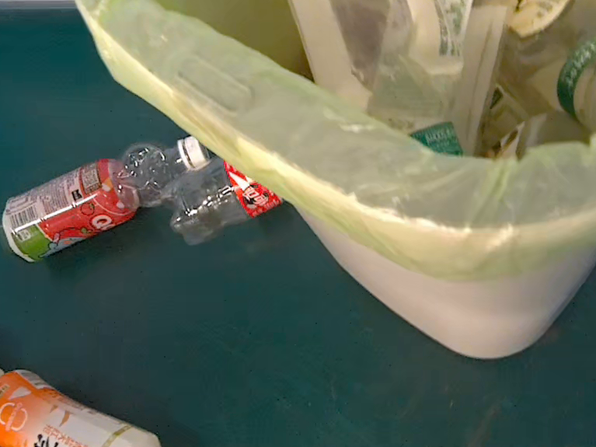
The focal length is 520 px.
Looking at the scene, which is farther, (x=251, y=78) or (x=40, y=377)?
(x=40, y=377)

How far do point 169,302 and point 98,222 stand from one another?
10.4 centimetres

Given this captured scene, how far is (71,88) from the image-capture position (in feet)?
2.180

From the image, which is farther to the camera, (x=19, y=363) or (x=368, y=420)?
(x=19, y=363)

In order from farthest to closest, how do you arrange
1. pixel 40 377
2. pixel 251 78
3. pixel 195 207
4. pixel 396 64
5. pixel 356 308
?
pixel 40 377
pixel 195 207
pixel 356 308
pixel 396 64
pixel 251 78

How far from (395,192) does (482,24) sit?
0.176 metres

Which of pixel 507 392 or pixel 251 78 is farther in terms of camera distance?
pixel 507 392

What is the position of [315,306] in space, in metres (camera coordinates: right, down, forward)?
(0.017, 0.067, 0.448)

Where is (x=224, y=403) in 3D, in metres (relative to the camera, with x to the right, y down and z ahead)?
(-0.060, 0.141, 0.437)

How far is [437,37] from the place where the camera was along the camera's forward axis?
248 millimetres

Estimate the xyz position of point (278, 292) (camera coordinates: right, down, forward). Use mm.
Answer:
(-15, 57, 464)

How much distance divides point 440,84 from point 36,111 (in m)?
0.569

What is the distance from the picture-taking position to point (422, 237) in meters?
0.129

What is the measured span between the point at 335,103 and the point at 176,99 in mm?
56

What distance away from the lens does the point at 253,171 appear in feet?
0.533

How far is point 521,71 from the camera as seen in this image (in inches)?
11.22

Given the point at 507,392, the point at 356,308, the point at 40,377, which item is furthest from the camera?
the point at 40,377

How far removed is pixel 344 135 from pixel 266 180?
0.029m

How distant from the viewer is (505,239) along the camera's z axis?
121 millimetres

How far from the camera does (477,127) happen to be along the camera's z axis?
0.281 metres

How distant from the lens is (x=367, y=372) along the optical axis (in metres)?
0.410

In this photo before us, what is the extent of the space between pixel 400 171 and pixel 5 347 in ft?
1.722

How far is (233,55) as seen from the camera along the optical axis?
0.167m
